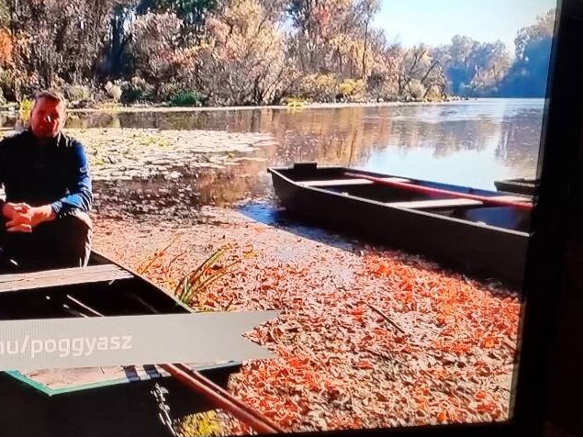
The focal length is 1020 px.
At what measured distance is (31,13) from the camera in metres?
0.96

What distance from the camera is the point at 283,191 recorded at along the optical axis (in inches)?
42.5

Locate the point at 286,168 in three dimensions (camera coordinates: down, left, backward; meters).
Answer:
(-0.05, 0.01, -1.08)

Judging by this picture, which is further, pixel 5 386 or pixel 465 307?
pixel 465 307

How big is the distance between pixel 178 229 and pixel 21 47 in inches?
9.5

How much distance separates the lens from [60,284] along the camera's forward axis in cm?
100

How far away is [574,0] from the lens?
1.16 meters

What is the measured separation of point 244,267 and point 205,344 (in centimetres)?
9

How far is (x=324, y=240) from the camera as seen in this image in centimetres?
110

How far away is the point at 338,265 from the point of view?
3.69 feet

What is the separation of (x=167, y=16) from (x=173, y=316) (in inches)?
12.0

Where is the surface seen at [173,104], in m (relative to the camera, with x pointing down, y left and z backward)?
(-0.11, 0.12, -1.01)

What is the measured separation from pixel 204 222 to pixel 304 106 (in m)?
0.16

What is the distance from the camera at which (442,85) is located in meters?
1.12

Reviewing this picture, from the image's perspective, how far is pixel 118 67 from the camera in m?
0.99

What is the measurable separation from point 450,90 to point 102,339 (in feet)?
1.46

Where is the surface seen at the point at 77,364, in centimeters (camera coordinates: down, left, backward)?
(15, 22, -103)

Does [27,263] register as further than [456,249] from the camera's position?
No

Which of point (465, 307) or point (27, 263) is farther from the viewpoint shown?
point (465, 307)

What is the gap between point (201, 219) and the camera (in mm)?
1054

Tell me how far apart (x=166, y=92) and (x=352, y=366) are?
0.37 m
